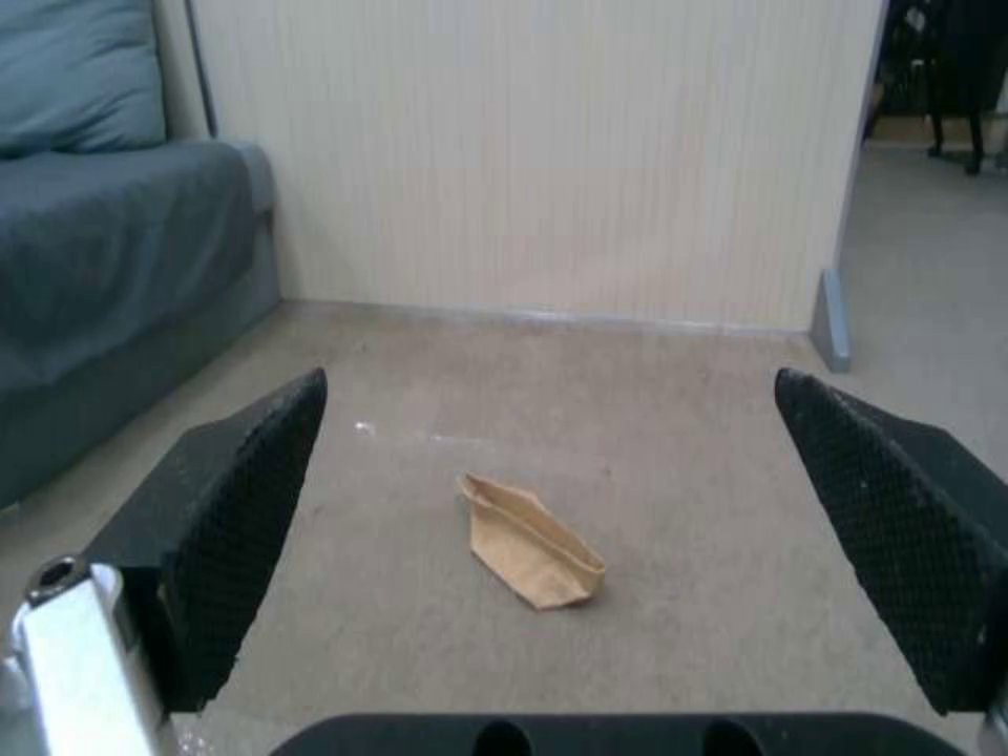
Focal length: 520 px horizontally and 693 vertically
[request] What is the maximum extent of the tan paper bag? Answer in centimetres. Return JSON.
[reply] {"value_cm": 20.3}
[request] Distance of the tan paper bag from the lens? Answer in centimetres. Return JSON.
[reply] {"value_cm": 56.4}
